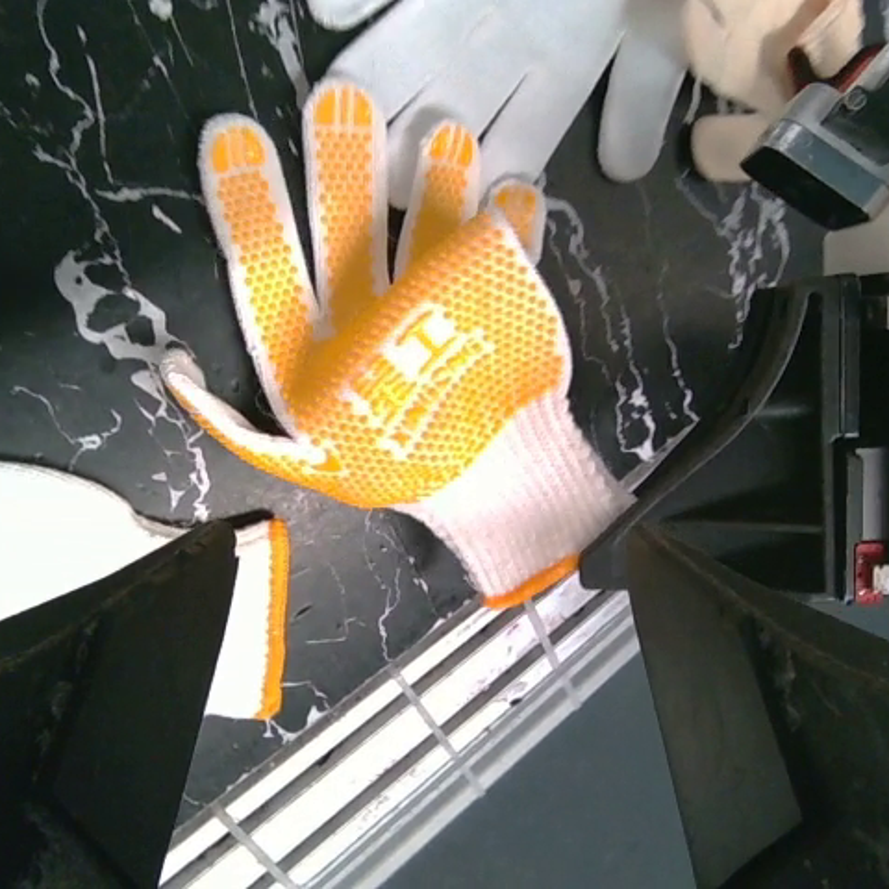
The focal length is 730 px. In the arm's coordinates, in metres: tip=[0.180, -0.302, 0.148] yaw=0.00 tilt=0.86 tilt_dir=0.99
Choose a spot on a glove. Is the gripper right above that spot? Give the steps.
Glove: at (415, 393)
Spot straight below the gripper: (253, 454)
Gap right in the picture ≈ 0.047 m
Gap up in the picture ≈ 0.020 m
Picture right, in the arm's axes = (cos(yaw), sin(yaw)) = (cos(0.00), sin(0.00)) = (1.000, 0.000)
Picture up, in the arm's axes = (-sin(yaw), cos(yaw)) = (0.000, 1.000)
Move = gap right × picture right + gap up × picture up = 0.047 × (1.000, 0.000) + 0.020 × (0.000, 1.000) = (0.047, 0.020) m
Target = tip + move = (0.180, -0.302) + (0.047, 0.020) = (0.227, -0.282) m
Distance to move = √(0.047² + 0.020²) = 0.051 m
Lined up (within 0.02 m)? 0.051 ≥ 0.02, so no
